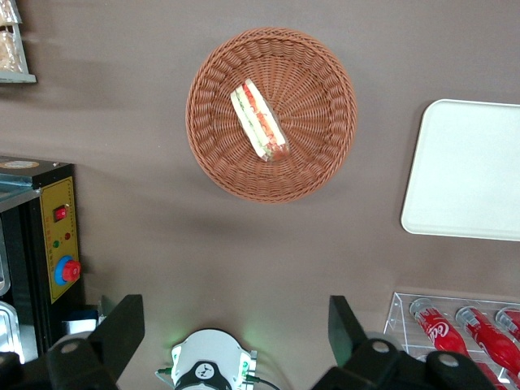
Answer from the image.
(1) Compared with the spot now at the image centre, does the tray seen at (471, 171) slip out of the picture later or earlier when the camera turns left?
Solution: earlier
(2) Is this statement true or false: the sandwich is larger than the basket seen at (325, 155) in real life?
Solution: false
(3) For a close-range photo scan at the same distance, which of the basket seen at (325, 155) or the sandwich would take more shots to cover completely?
Solution: the basket
